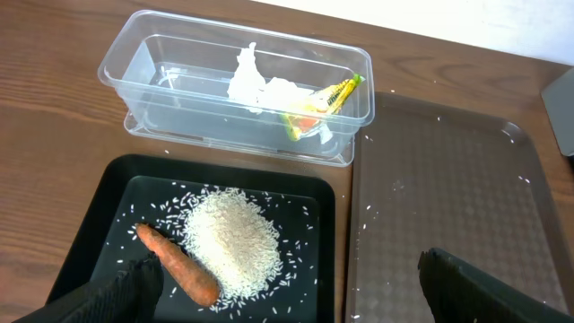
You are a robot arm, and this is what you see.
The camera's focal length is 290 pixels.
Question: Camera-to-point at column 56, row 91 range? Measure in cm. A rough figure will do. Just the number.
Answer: 43

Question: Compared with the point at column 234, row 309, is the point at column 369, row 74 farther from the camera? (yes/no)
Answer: Yes.

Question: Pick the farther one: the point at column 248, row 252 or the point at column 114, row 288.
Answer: point at column 248, row 252

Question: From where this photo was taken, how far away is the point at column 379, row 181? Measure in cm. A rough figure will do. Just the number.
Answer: 42

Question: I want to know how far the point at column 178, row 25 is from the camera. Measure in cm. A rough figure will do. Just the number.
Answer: 39

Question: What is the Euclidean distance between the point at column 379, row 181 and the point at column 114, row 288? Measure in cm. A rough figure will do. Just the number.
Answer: 39

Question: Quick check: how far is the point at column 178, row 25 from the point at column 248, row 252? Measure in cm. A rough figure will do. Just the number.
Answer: 31

